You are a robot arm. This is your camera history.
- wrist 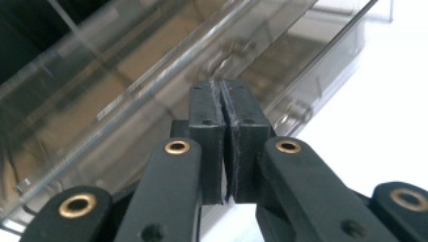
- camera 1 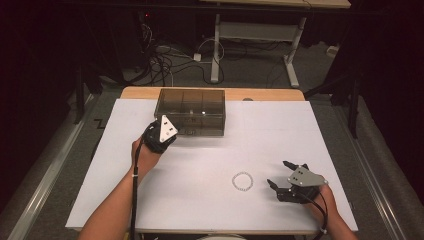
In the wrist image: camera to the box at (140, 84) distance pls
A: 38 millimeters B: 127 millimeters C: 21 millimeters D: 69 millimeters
B: 127 millimeters
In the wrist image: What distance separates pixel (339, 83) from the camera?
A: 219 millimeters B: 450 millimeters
A: 219 millimeters
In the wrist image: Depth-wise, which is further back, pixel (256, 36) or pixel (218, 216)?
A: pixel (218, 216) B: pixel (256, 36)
A: pixel (218, 216)
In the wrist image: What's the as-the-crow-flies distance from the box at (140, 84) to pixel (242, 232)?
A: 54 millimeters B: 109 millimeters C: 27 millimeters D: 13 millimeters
B: 109 millimeters
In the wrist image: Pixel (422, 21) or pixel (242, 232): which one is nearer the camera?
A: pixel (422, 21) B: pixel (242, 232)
B: pixel (242, 232)
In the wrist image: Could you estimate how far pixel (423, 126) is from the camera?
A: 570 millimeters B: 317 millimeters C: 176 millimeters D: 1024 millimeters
C: 176 millimeters
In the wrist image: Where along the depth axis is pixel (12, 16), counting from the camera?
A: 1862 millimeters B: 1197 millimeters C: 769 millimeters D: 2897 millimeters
B: 1197 millimeters
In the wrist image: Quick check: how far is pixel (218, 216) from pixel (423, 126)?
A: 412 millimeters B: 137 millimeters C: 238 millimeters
B: 137 millimeters
